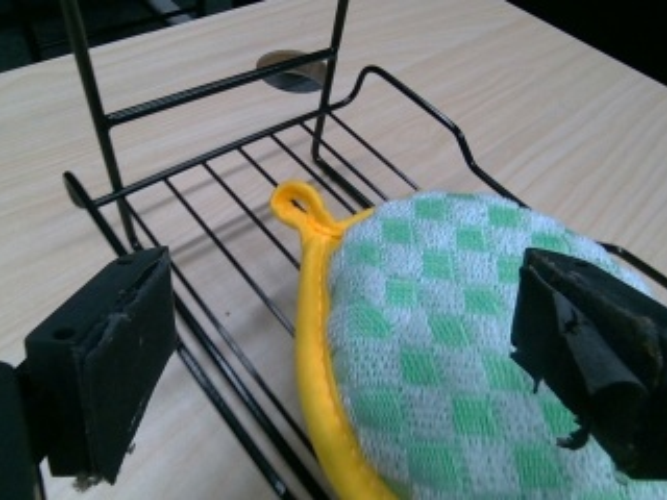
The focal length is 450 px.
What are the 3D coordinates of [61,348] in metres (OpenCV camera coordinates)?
(-0.036, 0.013, 0.058)

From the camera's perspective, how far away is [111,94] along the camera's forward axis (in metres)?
0.25

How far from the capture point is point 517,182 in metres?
0.27

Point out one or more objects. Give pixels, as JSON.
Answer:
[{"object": "rack", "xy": [209, 176]}]

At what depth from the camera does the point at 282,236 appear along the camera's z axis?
21.2 centimetres

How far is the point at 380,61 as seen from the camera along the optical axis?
1.047 feet

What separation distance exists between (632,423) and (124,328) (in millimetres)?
77

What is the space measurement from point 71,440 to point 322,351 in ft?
0.22

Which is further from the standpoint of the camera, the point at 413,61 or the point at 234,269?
the point at 413,61

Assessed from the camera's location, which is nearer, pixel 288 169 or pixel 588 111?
pixel 288 169

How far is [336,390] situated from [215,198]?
5.31 inches

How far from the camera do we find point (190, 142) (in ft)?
0.79

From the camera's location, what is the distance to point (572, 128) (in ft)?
1.01

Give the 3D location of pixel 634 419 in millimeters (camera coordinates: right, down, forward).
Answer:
(43, 24, 67)

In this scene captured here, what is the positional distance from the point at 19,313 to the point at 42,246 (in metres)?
0.03

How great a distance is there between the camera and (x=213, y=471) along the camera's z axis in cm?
14.7

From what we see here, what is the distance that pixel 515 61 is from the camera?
35.3cm

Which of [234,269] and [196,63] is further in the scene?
[196,63]
